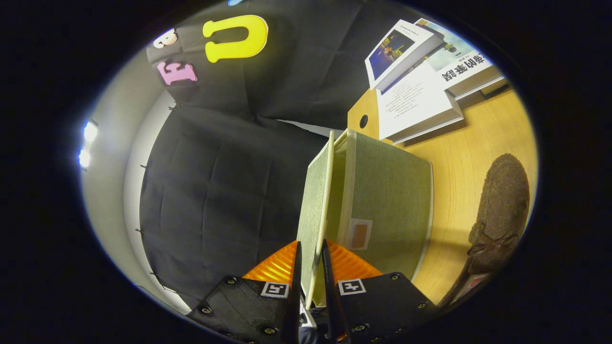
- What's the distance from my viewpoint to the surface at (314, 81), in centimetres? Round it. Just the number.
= 57
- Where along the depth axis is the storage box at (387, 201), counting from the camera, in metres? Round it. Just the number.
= 0.17
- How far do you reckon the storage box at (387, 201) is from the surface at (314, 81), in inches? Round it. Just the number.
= 26
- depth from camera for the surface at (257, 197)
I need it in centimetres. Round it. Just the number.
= 92
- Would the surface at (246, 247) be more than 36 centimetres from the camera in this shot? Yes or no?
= Yes.
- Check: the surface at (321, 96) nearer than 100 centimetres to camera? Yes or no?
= Yes.
